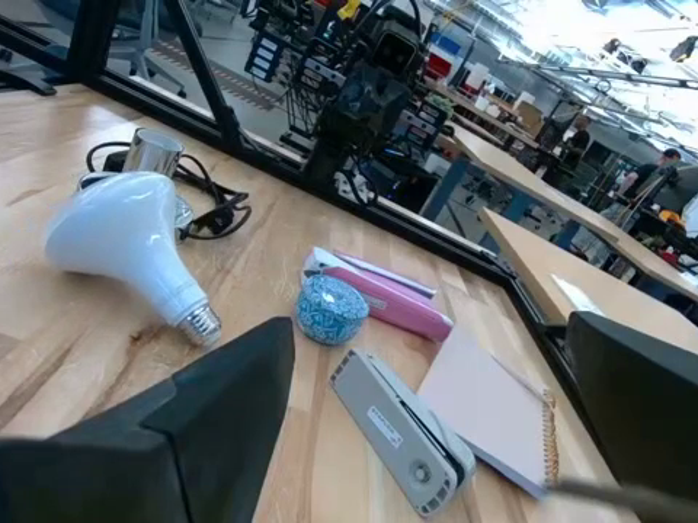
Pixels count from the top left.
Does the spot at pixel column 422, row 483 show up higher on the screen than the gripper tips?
no
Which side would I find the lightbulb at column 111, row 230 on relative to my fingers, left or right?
left
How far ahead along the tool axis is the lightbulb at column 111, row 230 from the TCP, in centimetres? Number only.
18.7
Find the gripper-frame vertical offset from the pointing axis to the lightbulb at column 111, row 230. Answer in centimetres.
2.9 down
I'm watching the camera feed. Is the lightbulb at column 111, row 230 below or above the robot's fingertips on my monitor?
above
